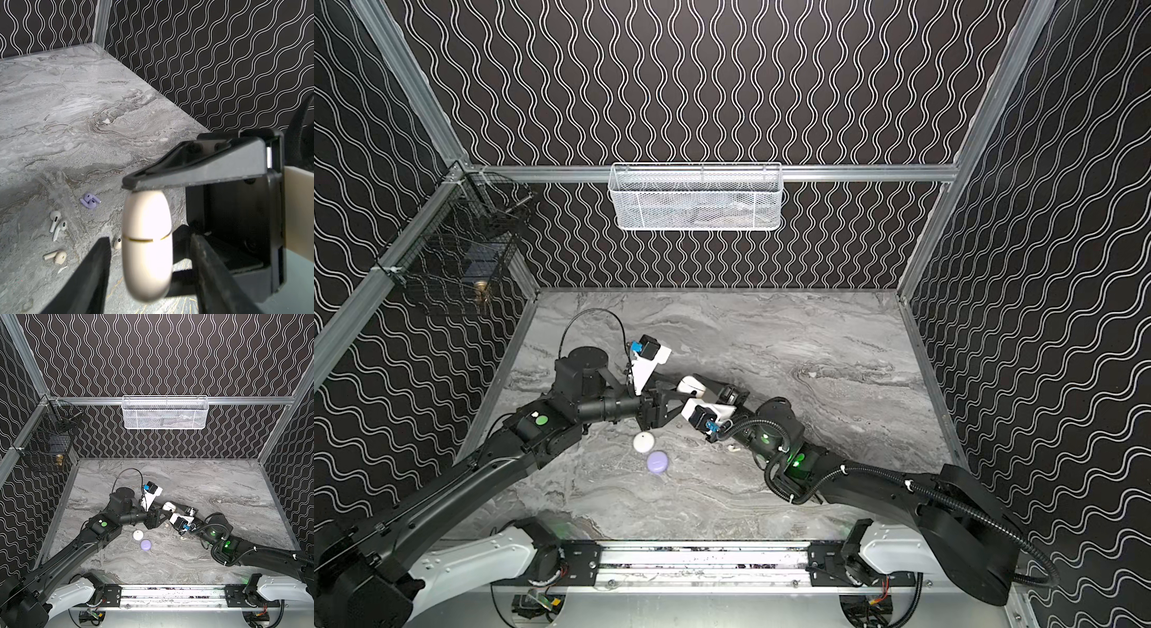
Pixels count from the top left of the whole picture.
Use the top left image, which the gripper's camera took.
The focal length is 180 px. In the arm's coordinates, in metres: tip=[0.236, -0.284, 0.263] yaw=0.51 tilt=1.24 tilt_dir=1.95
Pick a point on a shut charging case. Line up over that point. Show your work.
Shut charging case: at (146, 244)
Going straight down, the gripper lands at: (150, 248)
Error right in the picture ≈ -0.011 m
Error up in the picture ≈ -0.005 m, after correcting for the viewing angle (in raw pixels, the point is above the landing spot)
Picture right, in the arm's axes = (cos(yaw), sin(yaw)) = (cos(0.51), sin(0.51)) = (0.873, 0.488)
Picture up, in the arm's axes = (-sin(yaw), cos(yaw)) = (-0.488, 0.873)
Move = error right × picture right + error up × picture up = -0.011 × (0.873, 0.488) + (-0.005) × (-0.488, 0.873) = (-0.007, -0.010) m
Target = tip + move = (0.236, -0.284) + (-0.007, -0.010) = (0.229, -0.294) m
Distance to move = √((-0.007)² + (-0.010)²) = 0.012 m
Lined up before moving (within 0.02 m)? 0.012 < 0.02, so yes
